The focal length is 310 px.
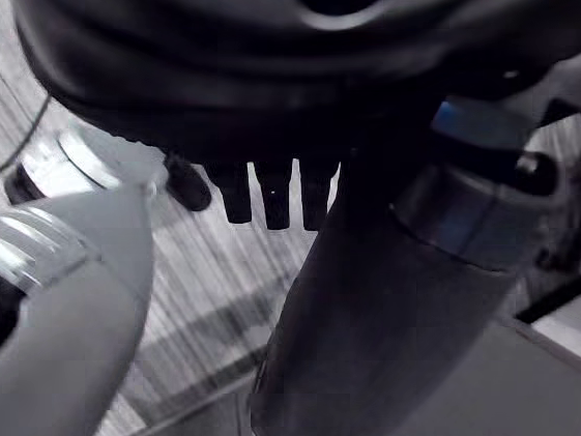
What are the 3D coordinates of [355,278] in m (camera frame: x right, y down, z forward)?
(0.019, 0.017, 0.090)

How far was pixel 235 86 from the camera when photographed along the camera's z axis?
0.074 metres

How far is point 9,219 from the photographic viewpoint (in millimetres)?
179

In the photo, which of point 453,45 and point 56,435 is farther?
point 56,435

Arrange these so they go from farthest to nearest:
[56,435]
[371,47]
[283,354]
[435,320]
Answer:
[56,435], [283,354], [435,320], [371,47]

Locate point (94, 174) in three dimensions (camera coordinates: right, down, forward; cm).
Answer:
(-16.4, -3.6, 27.2)

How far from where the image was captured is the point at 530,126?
0.073 meters

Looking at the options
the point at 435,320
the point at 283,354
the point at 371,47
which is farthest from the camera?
the point at 283,354

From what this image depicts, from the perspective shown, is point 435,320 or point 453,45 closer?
point 453,45

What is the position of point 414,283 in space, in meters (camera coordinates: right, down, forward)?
(0.033, 0.017, 0.082)

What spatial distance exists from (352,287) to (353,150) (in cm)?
4.0

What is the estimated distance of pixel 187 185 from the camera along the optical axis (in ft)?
2.043

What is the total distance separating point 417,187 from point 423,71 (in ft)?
0.087

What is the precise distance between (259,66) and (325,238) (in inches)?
1.97

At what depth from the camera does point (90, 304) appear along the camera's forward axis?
0.575 ft

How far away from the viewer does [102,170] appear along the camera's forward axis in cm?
27.4

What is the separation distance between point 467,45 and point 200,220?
67.2 centimetres

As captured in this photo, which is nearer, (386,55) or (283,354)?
(386,55)

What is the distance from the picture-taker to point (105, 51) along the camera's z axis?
0.068 metres

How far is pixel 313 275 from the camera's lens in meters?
0.098

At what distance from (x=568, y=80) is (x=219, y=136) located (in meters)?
0.093

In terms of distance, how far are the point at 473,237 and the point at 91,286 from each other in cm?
19.2

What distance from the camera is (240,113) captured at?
3.28 inches
